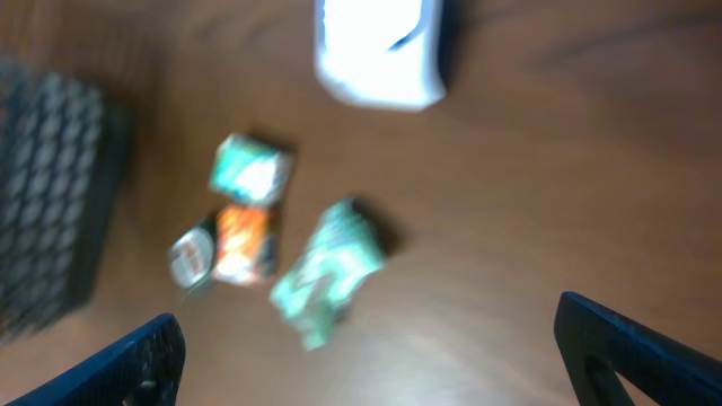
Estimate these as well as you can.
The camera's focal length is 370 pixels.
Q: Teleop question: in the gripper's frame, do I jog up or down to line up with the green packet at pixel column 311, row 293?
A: Down.
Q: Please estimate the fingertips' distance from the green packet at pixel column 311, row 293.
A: 22.3 centimetres.
